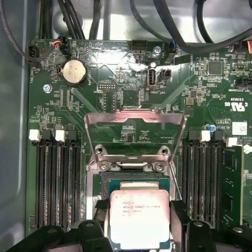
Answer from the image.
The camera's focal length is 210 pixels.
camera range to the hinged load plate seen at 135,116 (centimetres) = 18.2
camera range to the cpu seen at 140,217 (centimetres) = 14.4
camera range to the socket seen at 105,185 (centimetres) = 15.0
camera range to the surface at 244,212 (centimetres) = 18.0
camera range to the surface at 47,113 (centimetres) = 18.1
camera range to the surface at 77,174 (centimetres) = 17.8
